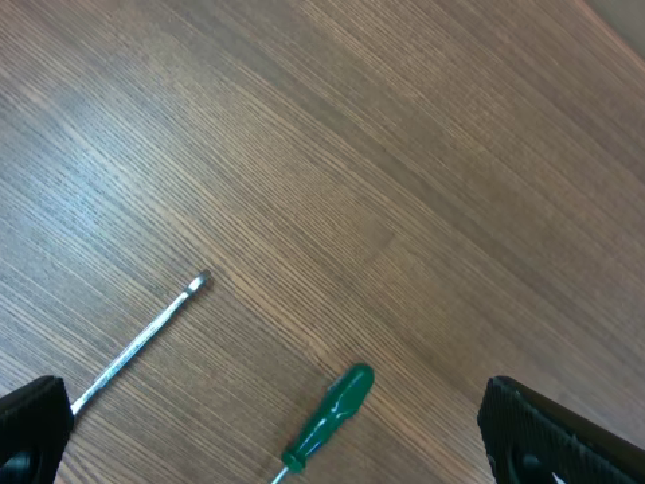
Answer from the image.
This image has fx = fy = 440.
Question: Say whether the arm needs to shift left or right to align with the green-handled screwdriver.
Answer: right

Question: Say whether the arm needs to shift left or right to align with the thin metal shaft near (199, 283).
Answer: left

Question: How far in front of the tool tip does the thin metal shaft near (199, 283) sit along the tool axis, ignoring sideways offset?
Answer: roughly 0.151 m

Question: How far ahead of the fingertips, along the gripper's axis, is the green-handled screwdriver?
Answer: roughly 0.122 m

